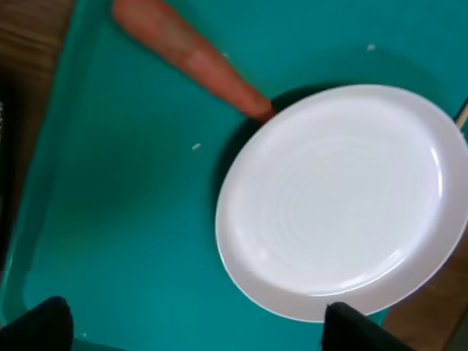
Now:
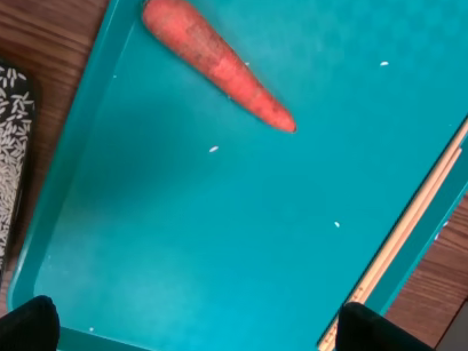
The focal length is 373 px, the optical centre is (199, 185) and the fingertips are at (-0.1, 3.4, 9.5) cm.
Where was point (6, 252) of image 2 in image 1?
out of view
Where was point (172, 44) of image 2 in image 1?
[143, 38]
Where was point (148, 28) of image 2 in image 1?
[117, 24]
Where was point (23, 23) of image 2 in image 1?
out of view
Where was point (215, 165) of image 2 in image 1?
[198, 163]
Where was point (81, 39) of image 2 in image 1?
[51, 40]
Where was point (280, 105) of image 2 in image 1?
[262, 96]
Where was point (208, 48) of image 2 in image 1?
[181, 41]
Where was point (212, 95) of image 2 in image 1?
[189, 88]
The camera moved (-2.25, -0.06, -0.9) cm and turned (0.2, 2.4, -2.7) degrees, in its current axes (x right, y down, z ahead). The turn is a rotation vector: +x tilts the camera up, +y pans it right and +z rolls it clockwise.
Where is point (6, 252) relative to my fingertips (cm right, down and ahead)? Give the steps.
Match in image 1: out of view, so can't triangulate
Depth ≈ 26.9 cm
Right of the camera = (x - centre x) × depth / focal length = (6 - 199) × 26.9 / 373 = -13.9 cm
Down from the camera = (y - centre y) × depth / focal length = (252 - 185) × 26.9 / 373 = 4.8 cm
From the fingertips = (right, down, depth) - fingertips = (-13.9, 4.8, 26.9) - (-0.1, 3.4, 9.5) = (-13.8, 1.4, 17.4) cm
Between the fingers? no
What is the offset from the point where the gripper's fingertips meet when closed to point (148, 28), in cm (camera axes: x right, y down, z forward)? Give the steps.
Match in image 1: (117, 24)
Lens distortion: small
Without the rotation = (117, 24) rotated by (-0.2, -2.4, 2.7) degrees = (108, 20)
Parallax in x = 108 - 148 = -40 px
Pixels from centre = 108 - 199 = -91 px
Depth = (focal length × move right - pixels from centre × move ahead) / parallax = (373 × (-2.25) - (-91) × (-0.9)) / (-40) = (-839.25 - 81.9) / (-40) = -921.15 / (-40) = 23.0 cm
Right of the camera = (x - centre x) × depth / focal length = (148 - 199) × 23.0 / 373 = -3.1 cm
Down from the camera = (y - centre y) × depth / focal length = (28 - 185) × 23.0 / 373 = -9.7 cm
From the fingertips = (right, down, depth) - fingertips = (-3.1, -9.7, 23.0) - (-0.1, 3.4, 9.5) = (-3.0, -13.1, 13.5) cm
Between the fingers? no
